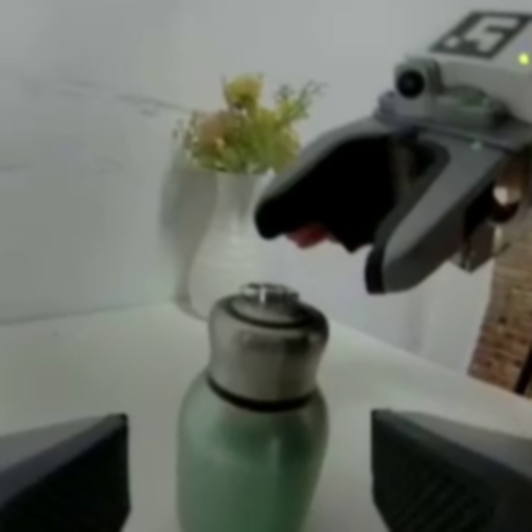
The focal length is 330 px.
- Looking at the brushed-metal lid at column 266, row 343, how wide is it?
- about 1.8 inches
